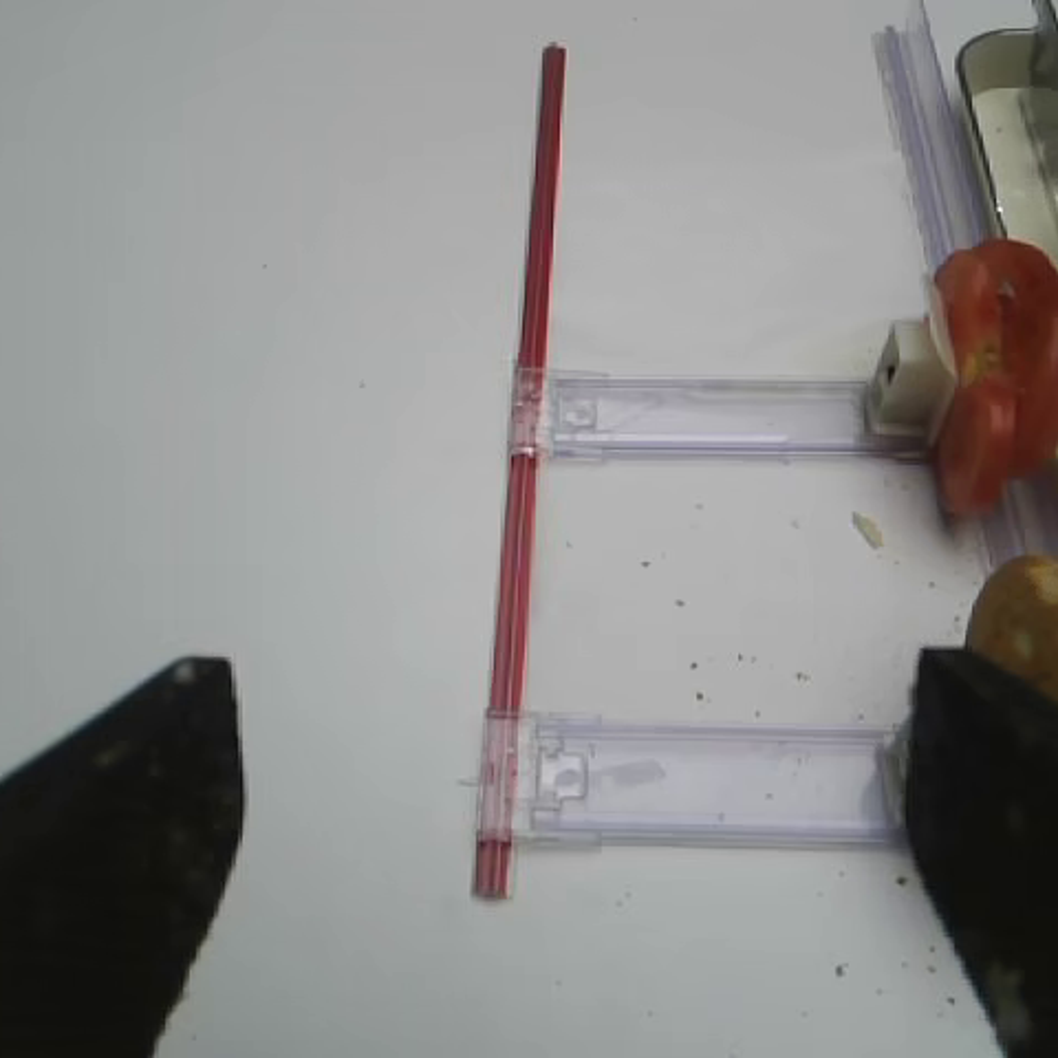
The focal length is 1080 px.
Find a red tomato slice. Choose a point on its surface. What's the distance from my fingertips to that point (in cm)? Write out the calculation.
Where the fingertips would meet: at (578, 727), depth: about 12.1 cm
Red tomato slice: at (979, 428), depth: about 34.2 cm
Forward = object depth - fingertip depth = 34.2 - 12.1 = 22.1 cm
Right of the fingertips: about 12.8 cm
Down from the fingertips: about -4.4 cm
Straight-line distance = sqrt(forward^2 + right^2 + down^2) = sqrt(22.1^2 + 12.8^2 + (-4.4)^2) = 25.9 cm
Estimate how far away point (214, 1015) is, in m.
0.300
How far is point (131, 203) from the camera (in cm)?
48.2
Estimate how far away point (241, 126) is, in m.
0.509
